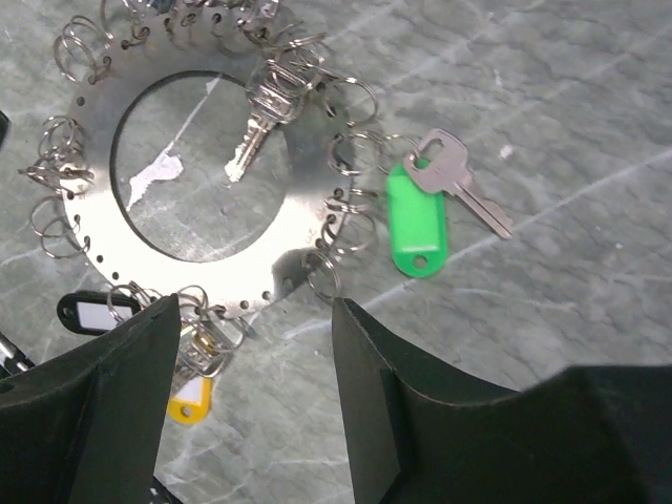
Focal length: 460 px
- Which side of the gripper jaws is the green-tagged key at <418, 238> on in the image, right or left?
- Right.
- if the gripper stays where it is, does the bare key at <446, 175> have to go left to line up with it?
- Yes.
